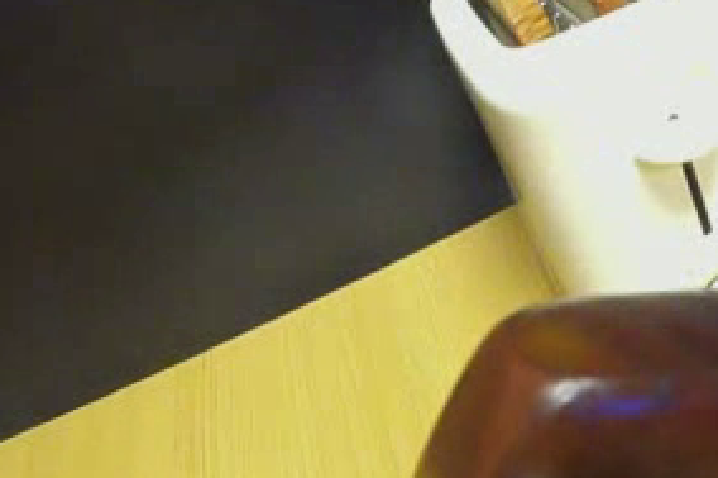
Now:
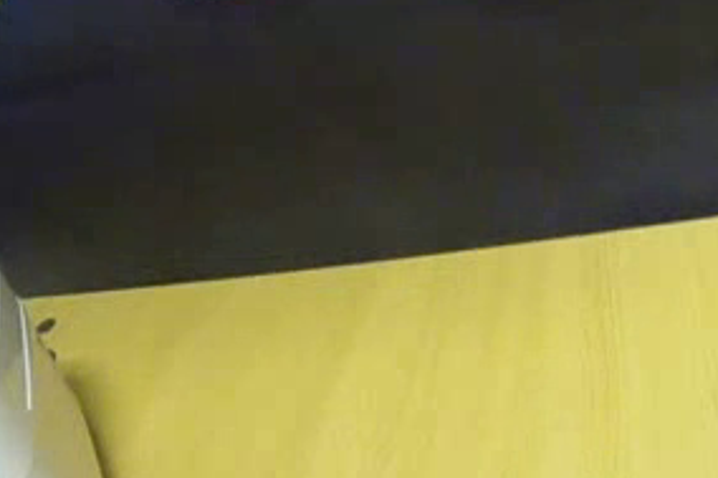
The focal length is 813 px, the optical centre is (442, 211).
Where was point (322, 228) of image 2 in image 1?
out of view
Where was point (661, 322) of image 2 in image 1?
out of view
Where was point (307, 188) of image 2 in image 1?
out of view
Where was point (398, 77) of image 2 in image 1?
out of view
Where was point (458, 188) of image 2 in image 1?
out of view
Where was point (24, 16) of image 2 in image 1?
out of view
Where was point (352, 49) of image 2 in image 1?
out of view
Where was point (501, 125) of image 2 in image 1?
out of view
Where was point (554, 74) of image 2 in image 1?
out of view
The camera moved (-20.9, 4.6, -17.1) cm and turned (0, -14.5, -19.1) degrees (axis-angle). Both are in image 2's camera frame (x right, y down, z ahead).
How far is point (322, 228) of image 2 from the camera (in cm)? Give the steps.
In image 1: out of view, so can't triangulate
Estimated depth ≈ 72.3 cm
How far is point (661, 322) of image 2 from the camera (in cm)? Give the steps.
In image 1: out of view, so can't triangulate
Estimated depth ≈ 59.5 cm
